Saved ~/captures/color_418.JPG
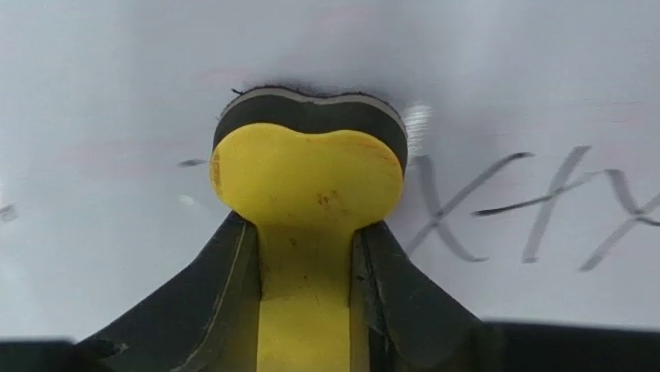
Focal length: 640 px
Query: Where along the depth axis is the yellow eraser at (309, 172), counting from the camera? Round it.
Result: about 12 cm
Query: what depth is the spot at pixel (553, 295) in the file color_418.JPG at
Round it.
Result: about 18 cm
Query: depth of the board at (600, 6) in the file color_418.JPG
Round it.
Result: about 13 cm
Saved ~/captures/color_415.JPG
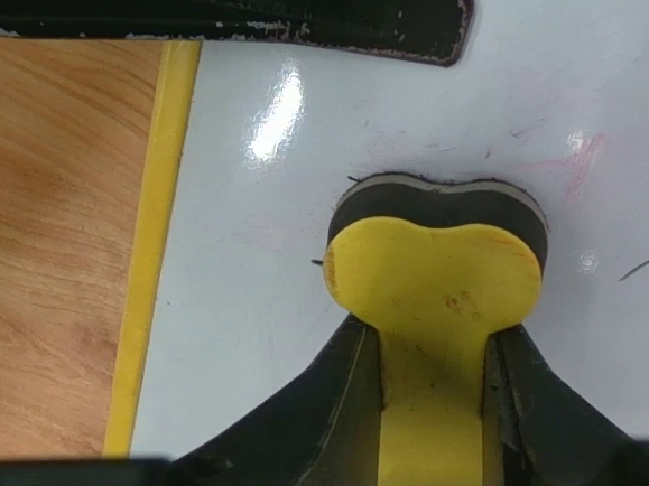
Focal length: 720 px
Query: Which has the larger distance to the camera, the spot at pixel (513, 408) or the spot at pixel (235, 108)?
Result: the spot at pixel (235, 108)
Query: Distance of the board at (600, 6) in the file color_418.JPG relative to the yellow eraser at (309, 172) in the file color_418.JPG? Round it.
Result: about 7 cm
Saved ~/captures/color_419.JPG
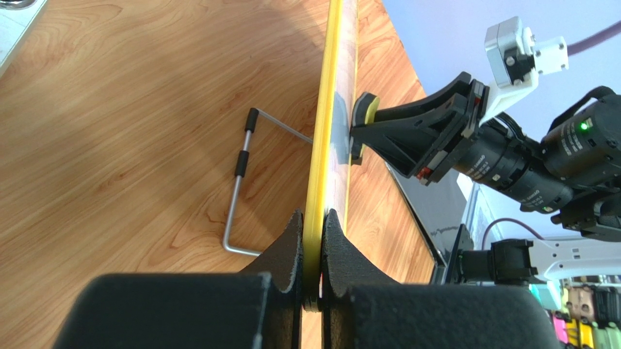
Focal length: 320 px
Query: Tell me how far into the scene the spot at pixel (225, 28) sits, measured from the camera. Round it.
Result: about 34 cm
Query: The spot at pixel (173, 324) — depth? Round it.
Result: about 3 cm
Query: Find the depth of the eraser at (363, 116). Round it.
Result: about 33 cm
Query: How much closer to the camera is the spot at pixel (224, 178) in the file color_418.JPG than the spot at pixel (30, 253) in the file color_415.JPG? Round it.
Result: 17 cm
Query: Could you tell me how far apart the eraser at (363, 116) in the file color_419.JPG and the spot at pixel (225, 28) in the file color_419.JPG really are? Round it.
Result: about 18 cm
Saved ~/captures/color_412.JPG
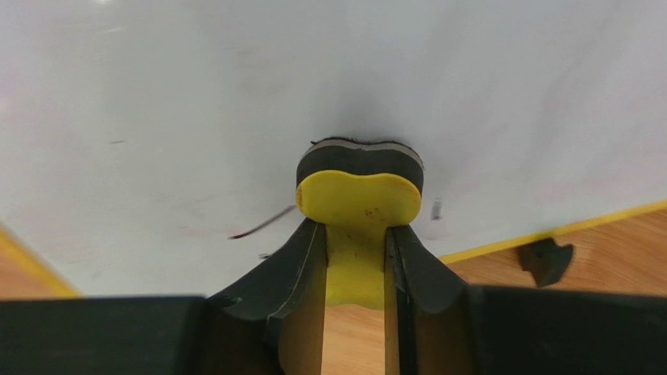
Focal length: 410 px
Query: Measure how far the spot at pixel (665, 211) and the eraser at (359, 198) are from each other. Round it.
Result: about 21 cm
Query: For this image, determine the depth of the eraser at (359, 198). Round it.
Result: about 12 cm
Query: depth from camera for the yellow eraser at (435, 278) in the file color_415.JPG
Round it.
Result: about 12 cm
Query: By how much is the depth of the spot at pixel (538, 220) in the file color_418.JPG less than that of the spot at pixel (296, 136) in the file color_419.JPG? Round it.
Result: 23 cm
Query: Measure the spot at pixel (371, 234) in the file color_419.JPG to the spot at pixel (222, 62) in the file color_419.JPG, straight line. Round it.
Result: about 30 cm
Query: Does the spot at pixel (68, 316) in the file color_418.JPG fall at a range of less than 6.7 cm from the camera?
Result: nope
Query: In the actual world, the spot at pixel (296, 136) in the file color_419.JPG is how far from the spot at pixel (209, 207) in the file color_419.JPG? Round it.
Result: about 15 cm
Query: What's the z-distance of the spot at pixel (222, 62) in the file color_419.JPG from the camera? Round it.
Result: about 33 cm
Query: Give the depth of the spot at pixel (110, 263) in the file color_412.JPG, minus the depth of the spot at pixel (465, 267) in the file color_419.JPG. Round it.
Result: -46 cm
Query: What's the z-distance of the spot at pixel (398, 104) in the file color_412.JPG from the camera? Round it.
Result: about 14 cm
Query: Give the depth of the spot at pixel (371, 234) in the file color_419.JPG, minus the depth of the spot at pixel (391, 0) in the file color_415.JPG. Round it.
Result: 34 cm
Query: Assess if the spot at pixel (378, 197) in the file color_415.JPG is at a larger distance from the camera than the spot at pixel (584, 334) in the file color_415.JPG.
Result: nope
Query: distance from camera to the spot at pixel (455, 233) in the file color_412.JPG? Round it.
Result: about 19 cm
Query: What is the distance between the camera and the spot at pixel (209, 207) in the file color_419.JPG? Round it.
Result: about 29 cm
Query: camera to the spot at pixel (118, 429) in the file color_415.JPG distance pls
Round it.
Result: about 18 cm
